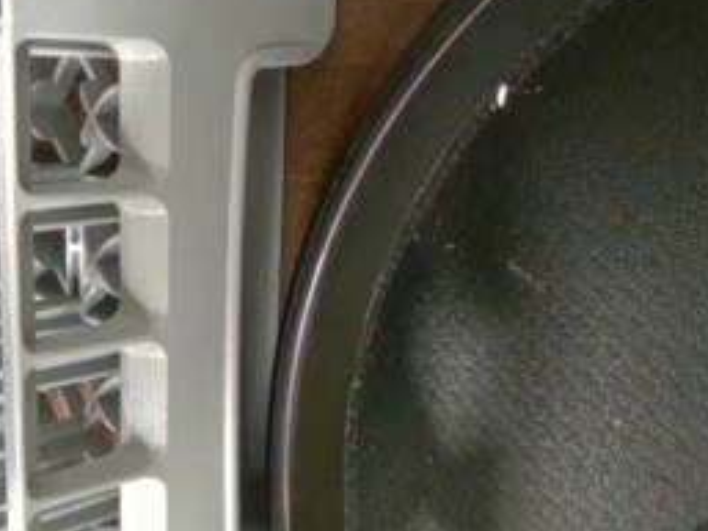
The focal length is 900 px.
Report the depth difference of the surface at (67, 397) with respect to the surface at (122, 4). Report lengths in metres. Reply in plain English.
=> Close to 0.155 m.
what is distance of the surface at (433, 298) to the camera
Report lengths in metres. Reply in plain English.
=> Roughly 0.247 m.
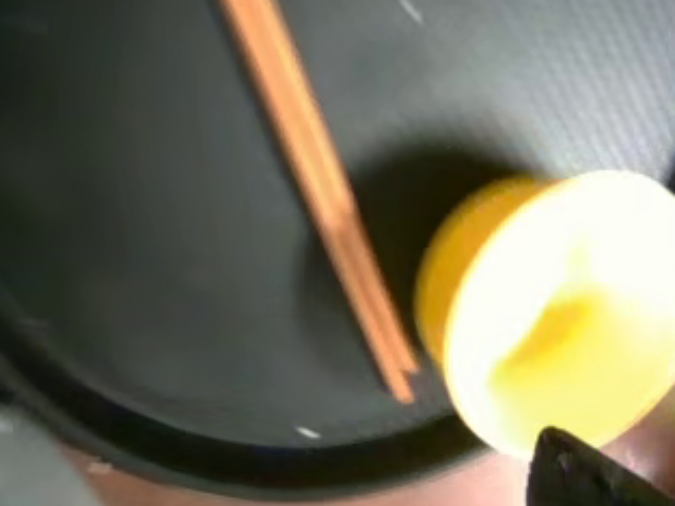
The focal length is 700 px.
what is distance of the surface at (100, 207) to the camera
Report lengths in metres. Reply in plain English.
=> Roughly 0.247 m.
